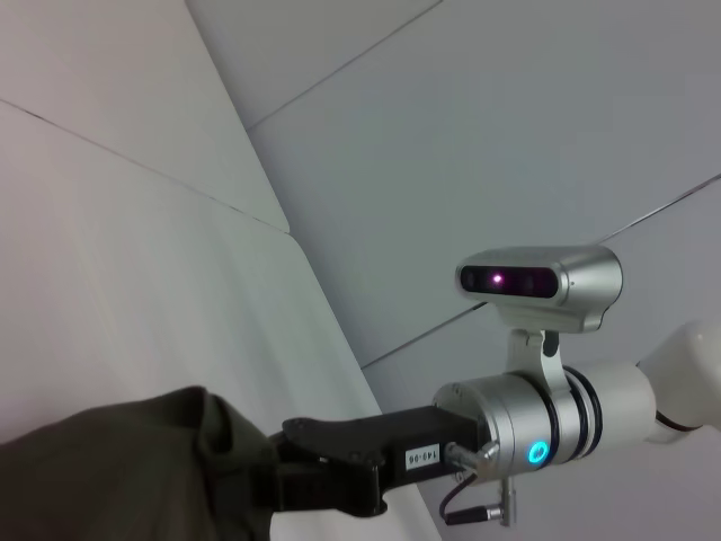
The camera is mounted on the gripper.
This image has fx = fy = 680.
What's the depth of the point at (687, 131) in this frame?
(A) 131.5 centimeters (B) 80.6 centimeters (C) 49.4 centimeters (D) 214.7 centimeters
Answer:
B
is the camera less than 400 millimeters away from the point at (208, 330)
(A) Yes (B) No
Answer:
B
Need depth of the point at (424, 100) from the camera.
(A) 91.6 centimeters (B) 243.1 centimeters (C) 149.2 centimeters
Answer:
A
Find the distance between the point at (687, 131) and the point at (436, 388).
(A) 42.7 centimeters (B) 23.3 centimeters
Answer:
A
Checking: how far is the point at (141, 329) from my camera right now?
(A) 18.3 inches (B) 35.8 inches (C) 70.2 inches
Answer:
A
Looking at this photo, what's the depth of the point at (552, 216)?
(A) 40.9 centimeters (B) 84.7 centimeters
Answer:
B
